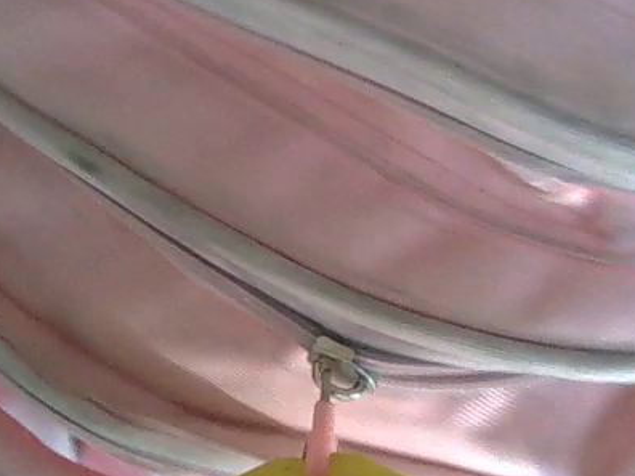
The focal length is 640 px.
Question: Is pixel (574, 468) in front of pixel (368, 329), as seen from the camera?
Answer: no

Question: Depth reading at pixel (611, 417) (mm)?
Answer: roughly 167 mm

Question: need distance pixel (368, 329) to pixel (478, 470)
[mm]
Answer: roughly 53 mm

Question: how far between pixel (461, 422) and pixel (574, 468)
[mm]
Answer: roughly 40 mm

Question: How far back from the lens is pixel (478, 470) (mm)?
Answer: roughly 153 mm

